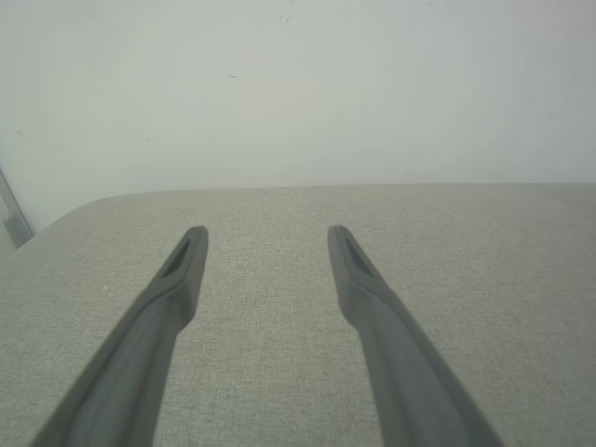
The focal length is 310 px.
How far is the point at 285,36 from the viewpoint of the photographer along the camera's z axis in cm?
55.8

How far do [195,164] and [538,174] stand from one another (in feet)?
2.555

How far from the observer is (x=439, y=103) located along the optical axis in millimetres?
623

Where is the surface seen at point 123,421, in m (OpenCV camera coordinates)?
(-0.035, 0.040, 0.059)

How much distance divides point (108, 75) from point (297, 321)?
639 mm

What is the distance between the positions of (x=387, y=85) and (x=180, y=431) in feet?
2.075

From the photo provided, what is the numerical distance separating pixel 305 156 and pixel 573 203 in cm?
45.6

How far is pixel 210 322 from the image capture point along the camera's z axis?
0.258 meters

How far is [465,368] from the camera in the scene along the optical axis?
22.2 centimetres

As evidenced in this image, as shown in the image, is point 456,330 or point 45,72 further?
point 45,72

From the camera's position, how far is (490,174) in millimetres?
702

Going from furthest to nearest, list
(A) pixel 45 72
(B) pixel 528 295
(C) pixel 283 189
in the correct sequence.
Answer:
1. (A) pixel 45 72
2. (C) pixel 283 189
3. (B) pixel 528 295

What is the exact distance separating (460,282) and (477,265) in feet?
0.118

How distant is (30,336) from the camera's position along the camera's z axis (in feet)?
0.820

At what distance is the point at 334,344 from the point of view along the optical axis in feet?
0.787

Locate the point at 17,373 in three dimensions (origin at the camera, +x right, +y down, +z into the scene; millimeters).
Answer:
(-221, 119, 221)

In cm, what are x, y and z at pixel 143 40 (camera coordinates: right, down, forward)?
(-30.0, -35.6, 55.5)

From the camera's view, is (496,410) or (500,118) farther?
(500,118)

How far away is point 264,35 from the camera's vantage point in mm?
557

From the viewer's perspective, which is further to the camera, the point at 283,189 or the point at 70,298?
the point at 283,189

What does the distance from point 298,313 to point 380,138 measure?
50.3cm

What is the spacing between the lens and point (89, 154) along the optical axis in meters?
0.676

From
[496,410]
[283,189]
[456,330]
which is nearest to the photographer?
[496,410]
